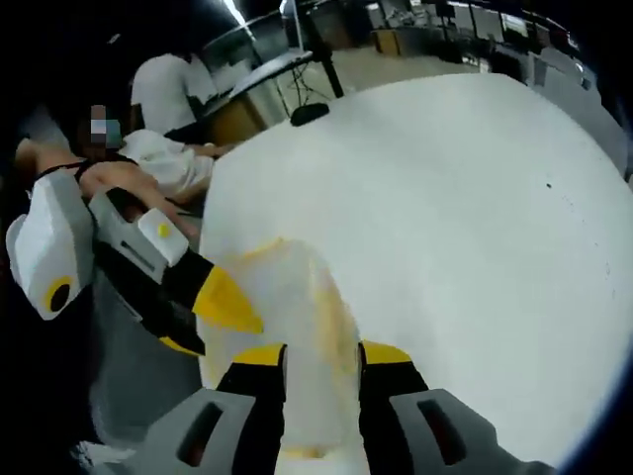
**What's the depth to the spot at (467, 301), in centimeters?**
16.0

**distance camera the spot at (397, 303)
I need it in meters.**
0.186

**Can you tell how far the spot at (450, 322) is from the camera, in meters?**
0.158

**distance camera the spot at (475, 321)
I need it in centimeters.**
14.8

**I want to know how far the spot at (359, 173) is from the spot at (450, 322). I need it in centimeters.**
22.7

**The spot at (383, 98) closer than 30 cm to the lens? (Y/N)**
N.

